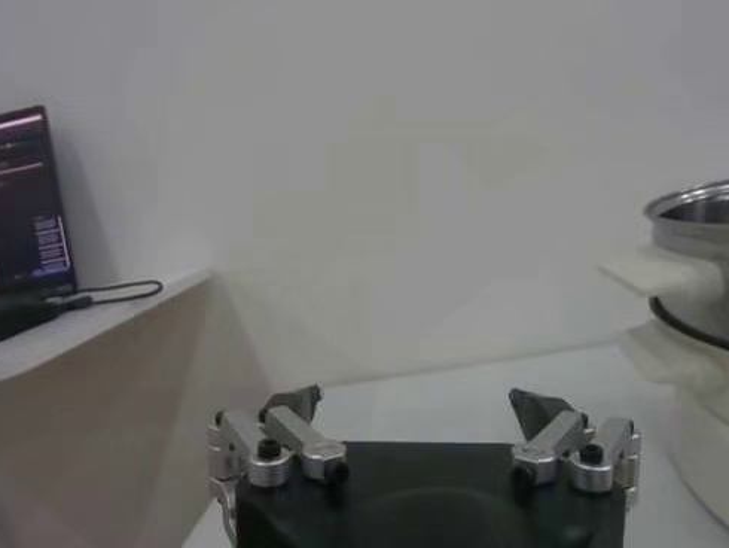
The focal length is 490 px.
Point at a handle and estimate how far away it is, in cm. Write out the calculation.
Pixel: (658, 273)
Endpoints: (598, 268), (720, 276)
Apparent size = √((720 - 598)² + (276 - 268)²) = 122 px
Real size ≈ 7.8 cm
Depth = focal length · real size / apparent size = 490 · 7.8 / 122 = 31.3 cm
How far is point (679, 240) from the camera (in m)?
0.310
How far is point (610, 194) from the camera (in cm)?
62.3
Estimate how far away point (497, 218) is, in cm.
64.5
